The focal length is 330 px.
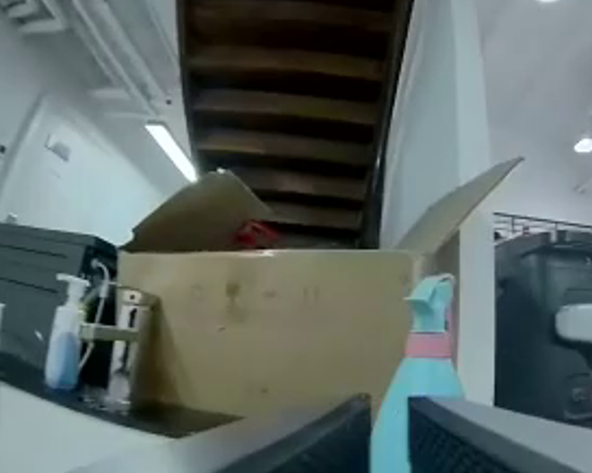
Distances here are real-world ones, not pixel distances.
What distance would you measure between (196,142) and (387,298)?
2045mm

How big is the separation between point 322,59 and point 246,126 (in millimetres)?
681

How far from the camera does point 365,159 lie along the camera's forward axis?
2.062m

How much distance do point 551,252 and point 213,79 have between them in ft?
6.727

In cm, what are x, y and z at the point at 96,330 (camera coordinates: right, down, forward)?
(-26.6, 12.0, 41.4)

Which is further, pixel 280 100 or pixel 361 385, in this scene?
pixel 280 100

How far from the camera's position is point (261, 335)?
1.648 ft

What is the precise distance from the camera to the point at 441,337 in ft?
0.661

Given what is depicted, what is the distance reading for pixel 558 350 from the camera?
673mm

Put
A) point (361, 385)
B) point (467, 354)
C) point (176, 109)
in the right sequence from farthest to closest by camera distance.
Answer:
1. point (176, 109)
2. point (467, 354)
3. point (361, 385)

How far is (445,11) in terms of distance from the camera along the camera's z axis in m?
1.056

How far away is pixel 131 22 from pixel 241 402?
2.617 m

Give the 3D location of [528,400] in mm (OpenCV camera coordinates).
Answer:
(621, 471, 698)

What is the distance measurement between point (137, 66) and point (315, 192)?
1.655 meters

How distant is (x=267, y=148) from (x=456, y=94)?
4.749 feet

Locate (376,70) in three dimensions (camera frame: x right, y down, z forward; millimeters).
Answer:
(422, -962, 1723)

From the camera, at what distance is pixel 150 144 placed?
3732mm

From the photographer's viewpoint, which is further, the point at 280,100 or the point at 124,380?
the point at 280,100

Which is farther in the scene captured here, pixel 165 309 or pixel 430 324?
pixel 165 309

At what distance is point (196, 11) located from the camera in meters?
1.695

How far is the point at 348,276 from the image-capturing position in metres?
0.490

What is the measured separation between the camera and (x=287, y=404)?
482mm

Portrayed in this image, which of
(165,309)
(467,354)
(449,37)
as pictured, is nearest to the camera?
(165,309)
